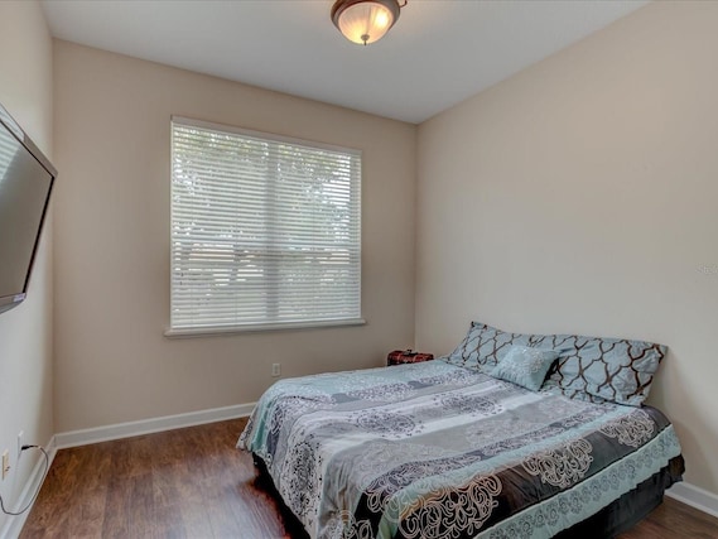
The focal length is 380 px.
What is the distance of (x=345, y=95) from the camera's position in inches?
140

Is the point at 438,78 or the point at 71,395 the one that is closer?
the point at 71,395

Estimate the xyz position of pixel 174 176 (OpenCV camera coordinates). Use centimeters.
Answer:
(-151, -76, 303)

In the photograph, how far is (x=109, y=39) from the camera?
2.65 m

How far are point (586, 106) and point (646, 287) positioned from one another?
4.28 feet

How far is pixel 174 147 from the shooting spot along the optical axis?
3034 mm

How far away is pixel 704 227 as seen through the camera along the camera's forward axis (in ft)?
7.22

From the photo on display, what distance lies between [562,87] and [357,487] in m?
3.02

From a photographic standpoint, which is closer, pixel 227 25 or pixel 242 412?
pixel 227 25

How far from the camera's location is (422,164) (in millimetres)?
4248

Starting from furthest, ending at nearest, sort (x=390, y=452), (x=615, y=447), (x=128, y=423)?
(x=128, y=423) > (x=615, y=447) > (x=390, y=452)

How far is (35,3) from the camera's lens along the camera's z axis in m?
2.20

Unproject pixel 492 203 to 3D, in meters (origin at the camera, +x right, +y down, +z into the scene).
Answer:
(1.18, -0.58, 3.43)

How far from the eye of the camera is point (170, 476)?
2330 millimetres

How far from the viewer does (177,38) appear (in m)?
2.65

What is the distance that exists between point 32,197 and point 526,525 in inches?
91.1

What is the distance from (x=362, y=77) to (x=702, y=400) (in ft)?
10.5

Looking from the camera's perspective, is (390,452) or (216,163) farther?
(216,163)

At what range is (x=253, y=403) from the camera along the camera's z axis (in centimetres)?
335

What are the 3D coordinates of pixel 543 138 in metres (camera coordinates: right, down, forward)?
(1.43, -1.02, 3.02)

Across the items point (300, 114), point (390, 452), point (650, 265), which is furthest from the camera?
point (300, 114)

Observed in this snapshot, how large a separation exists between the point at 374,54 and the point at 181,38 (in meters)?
1.41

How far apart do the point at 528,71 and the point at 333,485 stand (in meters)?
3.28
